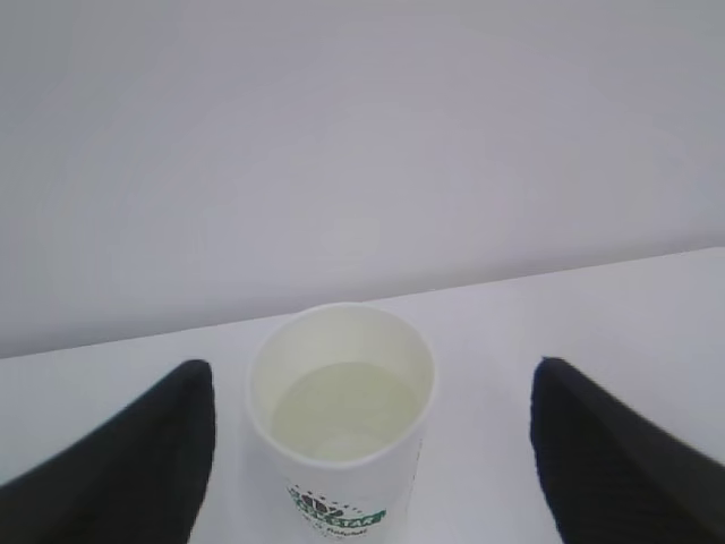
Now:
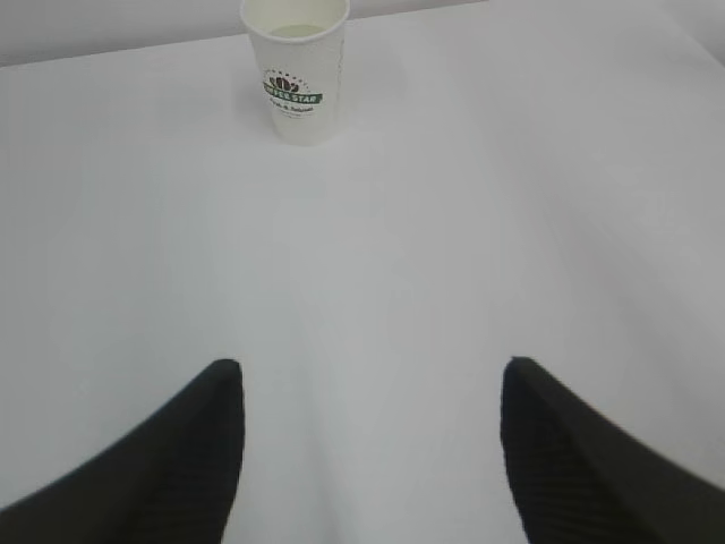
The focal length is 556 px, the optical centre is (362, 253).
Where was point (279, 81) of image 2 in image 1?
[307, 499]
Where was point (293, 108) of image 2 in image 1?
[333, 530]
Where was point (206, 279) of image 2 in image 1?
out of view
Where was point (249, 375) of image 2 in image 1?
out of view
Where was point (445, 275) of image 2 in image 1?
out of view
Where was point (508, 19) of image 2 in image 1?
[653, 303]
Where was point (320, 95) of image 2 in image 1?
[380, 513]
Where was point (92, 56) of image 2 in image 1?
[58, 358]
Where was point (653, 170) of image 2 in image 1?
out of view
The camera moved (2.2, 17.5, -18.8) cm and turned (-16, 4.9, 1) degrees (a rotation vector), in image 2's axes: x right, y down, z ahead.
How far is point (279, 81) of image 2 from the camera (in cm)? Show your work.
Match in image 1: (307, 499)
Lens distortion: small
Without the rotation = (307, 499) rotated by (16, -4.9, -1) degrees = (267, 333)
Shift in y = 333 - 81 = 252 px
Pixels from centre = 333 - 253 = 80 px
Depth = (focal length · move down - pixels from centre · move ahead) / shift = (556 · 17.5 - 80 · (-18.8)) / 252 = (9730 - (-1504)) / 252 = 11234 / 252 = 44.6 cm
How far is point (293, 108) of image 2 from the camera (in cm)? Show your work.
Match in image 1: (333, 530)
Lens distortion: small
Without the rotation = (333, 530) rotated by (16, -4.9, -1) degrees = (293, 358)
Shift in y = 358 - 108 = 250 px
Pixels from centre = 358 - 253 = 105 px
Depth = (focal length · move down - pixels from centre · move ahead) / shift = (556 · 17.5 - 105 · (-18.8)) / 250 = (9730 - (-1974)) / 250 = 11704 / 250 = 46.8 cm
